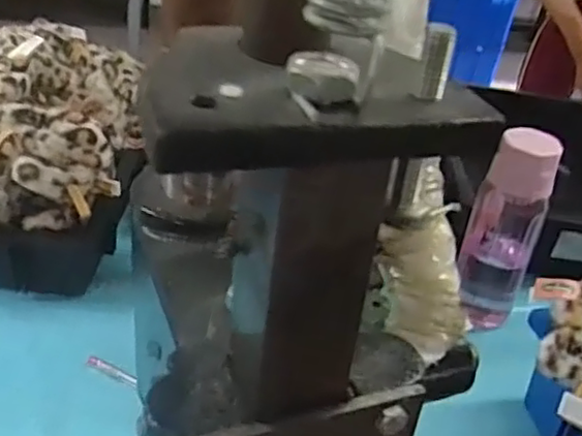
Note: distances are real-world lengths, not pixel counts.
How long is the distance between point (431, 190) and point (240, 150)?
17.1 centimetres

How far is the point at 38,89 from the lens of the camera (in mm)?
823

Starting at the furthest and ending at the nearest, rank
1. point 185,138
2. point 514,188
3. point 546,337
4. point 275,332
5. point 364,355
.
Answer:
1. point 514,188
2. point 546,337
3. point 364,355
4. point 275,332
5. point 185,138

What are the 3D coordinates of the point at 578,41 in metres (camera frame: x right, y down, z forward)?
(0.583, -0.358, 1.353)

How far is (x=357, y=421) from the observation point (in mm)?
210

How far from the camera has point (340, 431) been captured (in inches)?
8.26

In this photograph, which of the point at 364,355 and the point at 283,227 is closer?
the point at 283,227

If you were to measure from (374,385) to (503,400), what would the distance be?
52.8cm

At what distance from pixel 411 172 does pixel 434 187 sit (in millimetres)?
121

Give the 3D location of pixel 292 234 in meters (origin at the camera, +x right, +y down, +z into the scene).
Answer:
(0.000, 0.004, 0.167)

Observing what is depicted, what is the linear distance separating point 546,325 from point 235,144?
554mm

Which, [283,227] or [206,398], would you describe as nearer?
[283,227]

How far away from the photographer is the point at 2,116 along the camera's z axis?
0.71m

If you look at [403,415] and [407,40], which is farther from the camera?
[407,40]

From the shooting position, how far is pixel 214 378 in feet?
0.70

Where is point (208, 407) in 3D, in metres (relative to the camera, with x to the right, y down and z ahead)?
(-0.025, 0.057, 0.204)

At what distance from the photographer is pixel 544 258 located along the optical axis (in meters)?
0.88

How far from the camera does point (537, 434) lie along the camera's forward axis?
0.66 meters

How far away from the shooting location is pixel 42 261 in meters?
0.73

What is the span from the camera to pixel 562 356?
1.899 feet

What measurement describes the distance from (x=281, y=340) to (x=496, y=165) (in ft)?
1.91

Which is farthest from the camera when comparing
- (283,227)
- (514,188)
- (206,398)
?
(514,188)

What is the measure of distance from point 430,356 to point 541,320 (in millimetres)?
375
